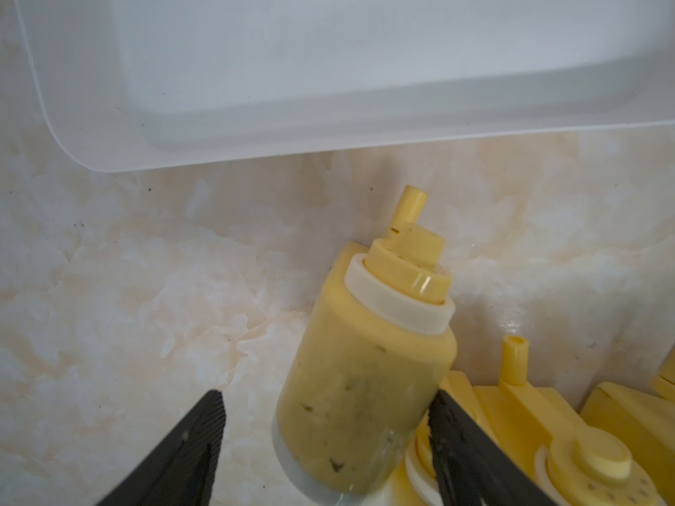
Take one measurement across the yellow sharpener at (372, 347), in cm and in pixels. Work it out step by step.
Physical size ≈ 4.2 cm
Edge pixels: (311, 315), (440, 383)
Apparent size = √((440 − 311)² + (383 − 315)²) = 146 px
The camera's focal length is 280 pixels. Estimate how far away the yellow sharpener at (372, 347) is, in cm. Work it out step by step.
Distance = focal length × physical size / apparent size = 280 × 4.2 / 146 = 8.1 cm
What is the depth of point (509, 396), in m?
0.13
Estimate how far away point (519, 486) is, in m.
0.06
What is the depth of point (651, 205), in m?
0.13
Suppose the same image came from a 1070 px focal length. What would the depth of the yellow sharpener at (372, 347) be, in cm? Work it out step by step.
Distance = focal length × physical size / apparent size = 1070 × 4.2 / 146 = 30.8 cm
